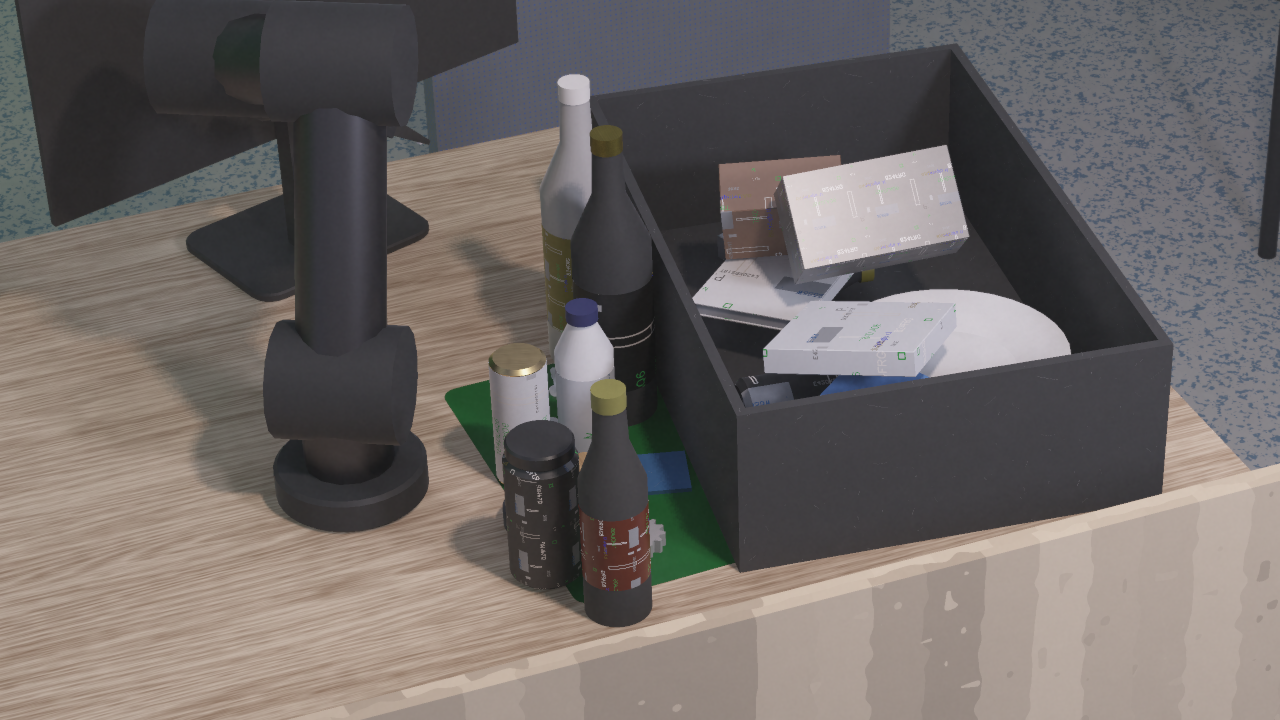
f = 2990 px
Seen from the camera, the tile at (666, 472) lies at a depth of 2.79 metres.
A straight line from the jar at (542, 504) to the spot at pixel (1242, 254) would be 2.22 metres long.
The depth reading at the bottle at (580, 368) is 2.75 metres.
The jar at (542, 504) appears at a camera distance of 2.60 metres.
